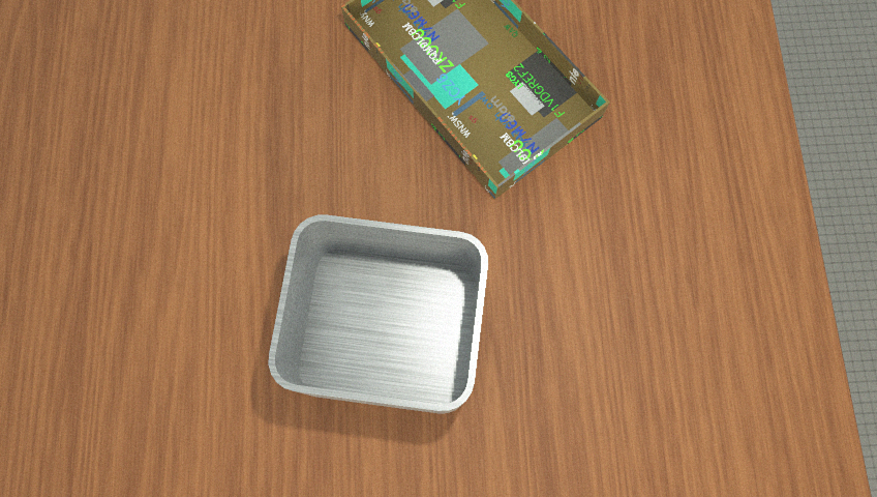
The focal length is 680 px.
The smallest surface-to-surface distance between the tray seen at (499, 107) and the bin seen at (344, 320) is 62 millimeters.
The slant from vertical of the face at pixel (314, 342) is 90 degrees.
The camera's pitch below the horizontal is 75 degrees.
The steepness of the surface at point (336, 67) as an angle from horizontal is 0 degrees.
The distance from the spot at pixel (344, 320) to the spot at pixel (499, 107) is 236 millimeters.
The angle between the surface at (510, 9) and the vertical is 1 degree.
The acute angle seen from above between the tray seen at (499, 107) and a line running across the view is 52 degrees.
